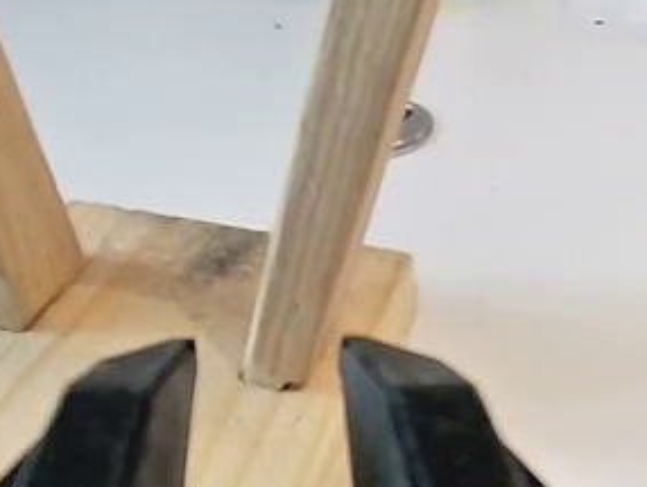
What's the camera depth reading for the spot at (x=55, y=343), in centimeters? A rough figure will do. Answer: 20
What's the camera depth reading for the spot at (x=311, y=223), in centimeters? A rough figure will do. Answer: 15
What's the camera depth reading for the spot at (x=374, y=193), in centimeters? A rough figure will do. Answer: 16
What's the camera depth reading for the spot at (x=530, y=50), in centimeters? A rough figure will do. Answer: 41
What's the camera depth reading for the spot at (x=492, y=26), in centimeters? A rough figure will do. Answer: 44
